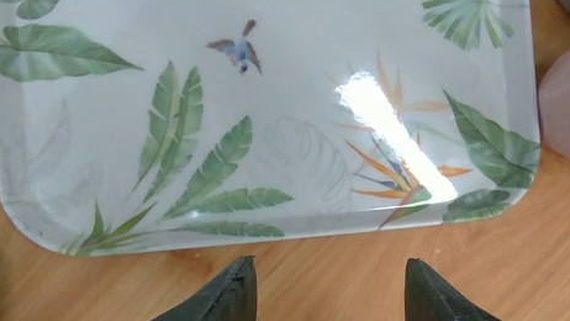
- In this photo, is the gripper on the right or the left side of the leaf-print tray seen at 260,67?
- Right.
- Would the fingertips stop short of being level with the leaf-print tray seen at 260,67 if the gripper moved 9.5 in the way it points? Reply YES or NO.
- NO.
